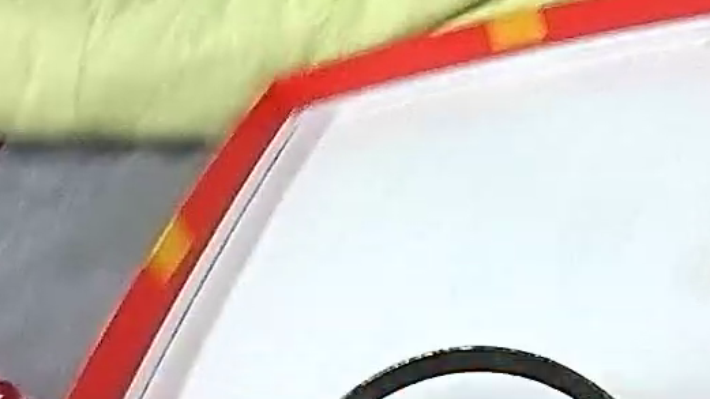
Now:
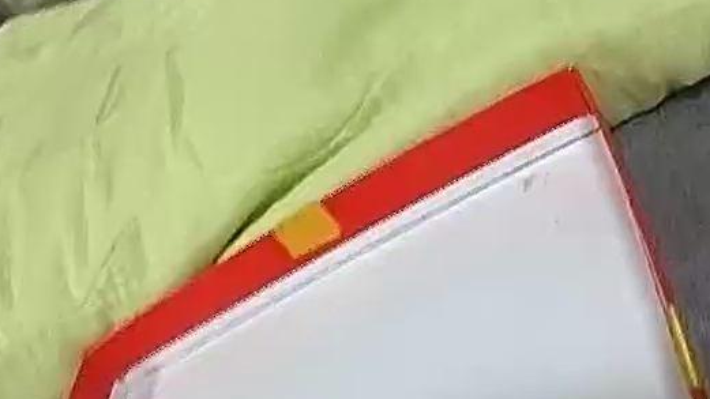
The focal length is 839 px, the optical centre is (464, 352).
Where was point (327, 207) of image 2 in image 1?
[542, 14]
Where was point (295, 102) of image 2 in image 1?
out of view
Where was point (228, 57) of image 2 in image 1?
out of view
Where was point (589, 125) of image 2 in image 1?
out of view
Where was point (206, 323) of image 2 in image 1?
[398, 81]
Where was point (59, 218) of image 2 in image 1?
out of view
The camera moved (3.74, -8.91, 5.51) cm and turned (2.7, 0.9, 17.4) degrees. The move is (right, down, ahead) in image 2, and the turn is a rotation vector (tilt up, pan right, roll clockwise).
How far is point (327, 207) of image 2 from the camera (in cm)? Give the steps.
In image 1: (542, 14)
Lens distortion: too large to triangulate
Estimated depth: about 32.6 cm
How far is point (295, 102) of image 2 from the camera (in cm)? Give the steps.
In image 1: out of view, so can't triangulate
Estimated depth: about 32.7 cm
